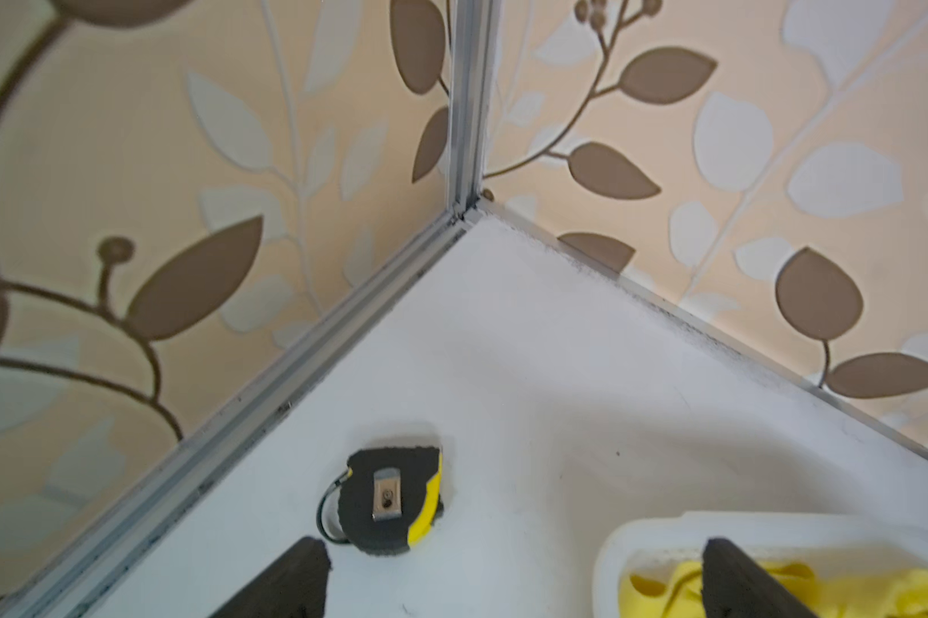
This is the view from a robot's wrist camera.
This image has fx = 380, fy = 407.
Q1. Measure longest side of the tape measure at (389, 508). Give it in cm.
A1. 9.6 cm

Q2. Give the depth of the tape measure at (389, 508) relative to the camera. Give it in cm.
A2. 26.5 cm

